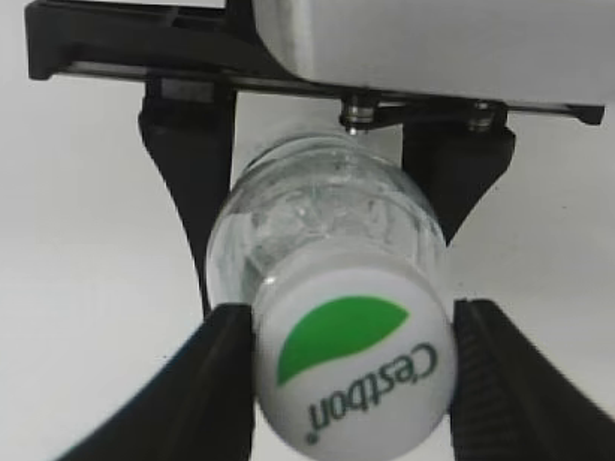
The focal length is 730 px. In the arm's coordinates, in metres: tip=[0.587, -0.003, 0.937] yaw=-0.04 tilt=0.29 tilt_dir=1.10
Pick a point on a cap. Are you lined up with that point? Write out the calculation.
Cap: at (353, 382)
Where the gripper would land: (354, 356)
Error right in the image ≈ -0.002 m
Error up in the image ≈ 0.001 m
Image right, in the arm's axes = (cos(yaw), sin(yaw)) = (cos(-0.04), sin(-0.04)) = (0.999, -0.040)
Image up, in the arm's axes = (-sin(yaw), cos(yaw)) = (0.040, 0.999)
Move = error right × image right + error up × image up = -0.002 × (0.999, -0.040) + 0.001 × (0.040, 0.999) = (-0.002, 0.001) m
Target = tip + move = (0.587, -0.003) + (-0.002, 0.001) = (0.585, -0.002) m
Distance to move = √((-0.002)² + 0.001²) = 0.002 m
Lined up (within 0.02 m)? 0.002 < 0.02, so yes
